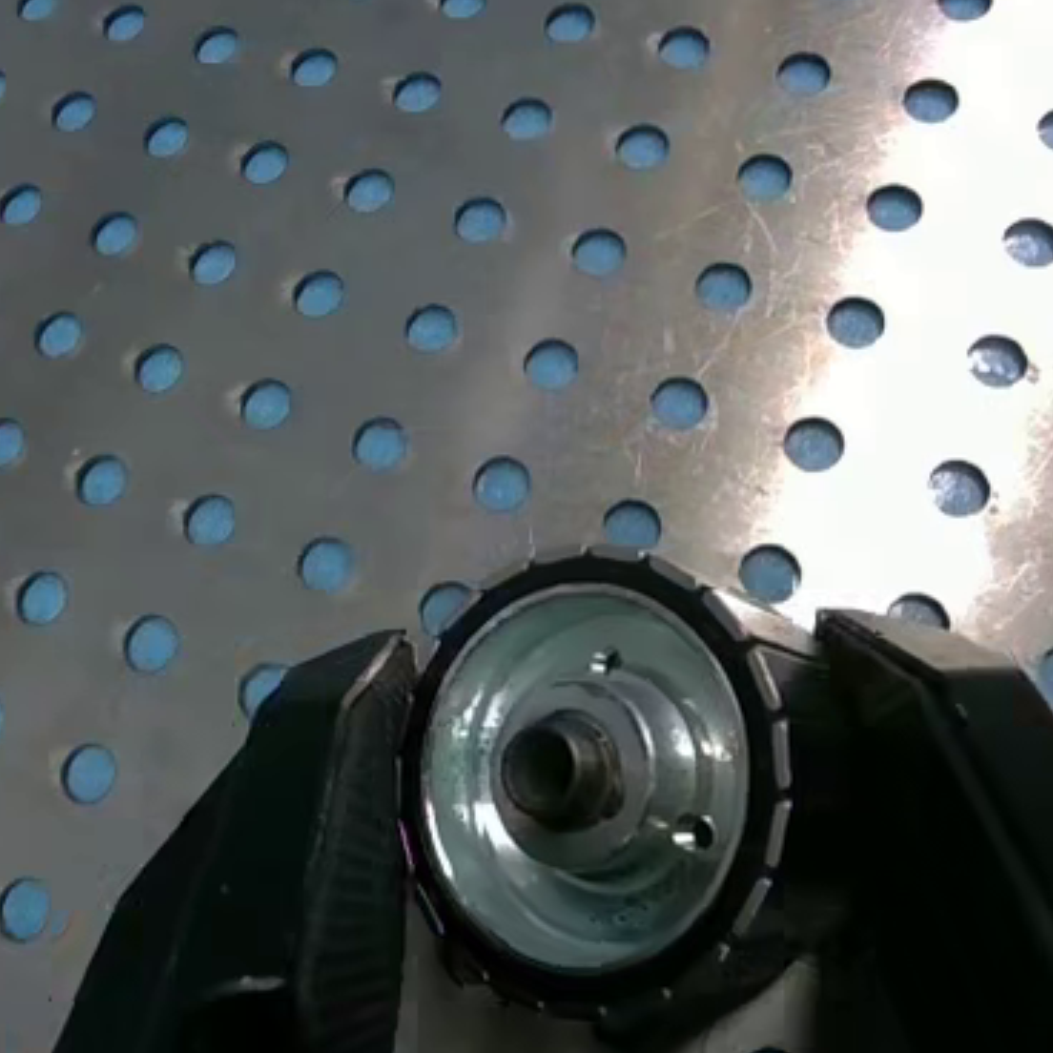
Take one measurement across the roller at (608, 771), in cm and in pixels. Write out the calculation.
Physical span ≈ 4.1 cm
Edges: (561, 1013), (651, 556)
Span in the image = √((651 − 561)² + (1013 − 556)²) = 466 px
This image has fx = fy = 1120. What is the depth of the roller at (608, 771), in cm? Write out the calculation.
Distance = focal length × physical span / span in the image = 1120 × 4.1 / 466 = 9.9 cm
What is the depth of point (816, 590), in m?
0.112
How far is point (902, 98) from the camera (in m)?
0.130
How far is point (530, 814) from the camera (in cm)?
9.4
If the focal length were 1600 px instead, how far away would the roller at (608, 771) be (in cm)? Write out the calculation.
Distance = focal length × physical span / span in the image = 1600 × 4.1 / 466 = 14.1 cm
